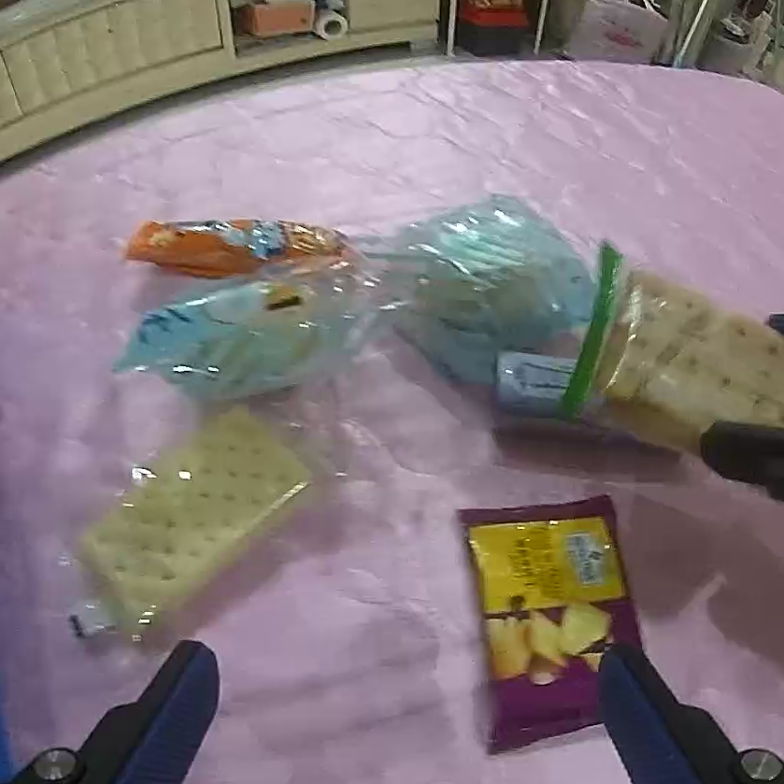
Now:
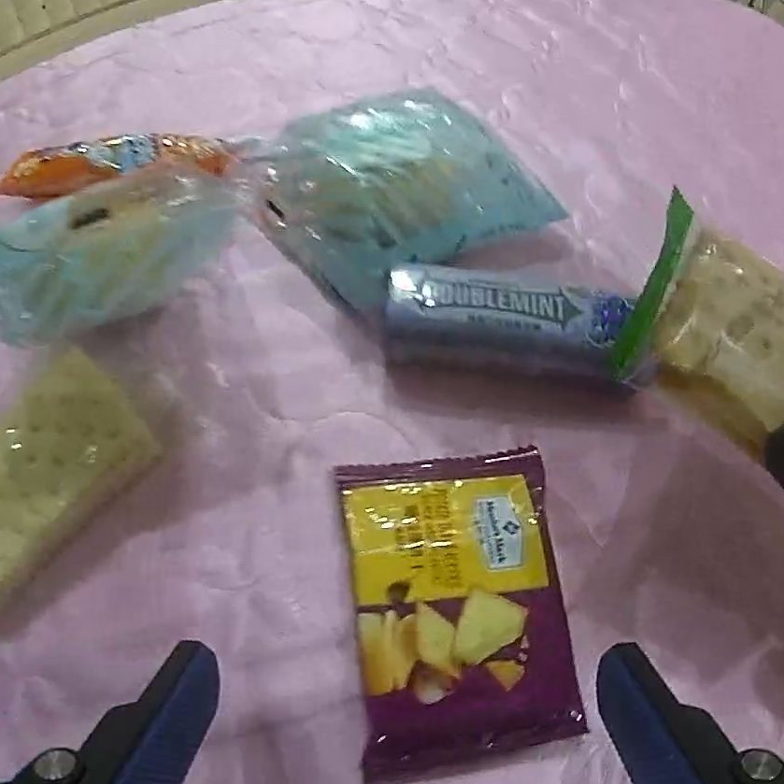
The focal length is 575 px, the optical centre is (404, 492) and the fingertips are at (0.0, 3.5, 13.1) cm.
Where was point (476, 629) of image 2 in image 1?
[574, 629]
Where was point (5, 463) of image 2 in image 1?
[178, 497]
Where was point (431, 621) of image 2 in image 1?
[541, 624]
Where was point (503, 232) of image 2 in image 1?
[574, 324]
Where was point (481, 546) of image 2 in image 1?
[574, 568]
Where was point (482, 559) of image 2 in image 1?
[575, 578]
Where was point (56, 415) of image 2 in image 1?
[226, 460]
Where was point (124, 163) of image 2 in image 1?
[257, 246]
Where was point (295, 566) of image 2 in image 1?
[432, 585]
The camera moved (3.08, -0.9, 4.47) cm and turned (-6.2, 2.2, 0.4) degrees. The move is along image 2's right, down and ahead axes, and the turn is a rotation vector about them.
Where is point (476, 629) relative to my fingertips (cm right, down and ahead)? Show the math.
In image 1: (574, 629)
Lens distortion: too large to triangulate
Depth: about 13.2 cm
Right of the camera = (x - centre x) * depth / focal length = (476 - 404) * 13.2 / 575 = 1.7 cm
Down from the camera = (y - centre y) * depth / focal length = (629 - 492) * 13.2 / 575 = 3.1 cm
Offset = (right, down, depth) - fingertips = (1.7, 3.1, 13.2) - (0.0, 3.5, 13.1) = (1.7, -0.4, 0.1) cm
Is that point where the fingertips would close? yes
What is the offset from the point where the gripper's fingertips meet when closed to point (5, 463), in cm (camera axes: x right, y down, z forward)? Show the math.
In image 1: (178, 497)
Lens distortion: too large to triangulate
Depth: about 13.5 cm
Right of the camera: about -11.4 cm
Down from the camera: about -0.8 cm
Offset = (right, down, depth) - fingertips = (-11.4, -0.8, 13.5) - (0.0, 3.5, 13.1) = (-11.4, -4.3, 0.4) cm
Is that point where the fingertips would close? no
